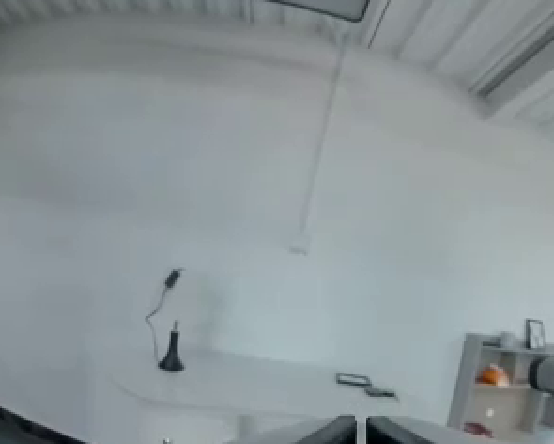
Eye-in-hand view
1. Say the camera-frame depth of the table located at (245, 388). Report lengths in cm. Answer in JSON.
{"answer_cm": 89.1}
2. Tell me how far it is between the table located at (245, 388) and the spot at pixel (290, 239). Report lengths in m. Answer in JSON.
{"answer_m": 0.731}
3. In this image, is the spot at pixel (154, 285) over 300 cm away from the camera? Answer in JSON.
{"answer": false}
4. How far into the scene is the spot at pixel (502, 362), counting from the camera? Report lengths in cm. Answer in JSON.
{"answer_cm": 117.6}
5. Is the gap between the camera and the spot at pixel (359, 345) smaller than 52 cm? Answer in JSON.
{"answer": false}
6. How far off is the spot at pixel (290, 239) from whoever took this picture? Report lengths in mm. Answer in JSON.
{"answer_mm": 1409}
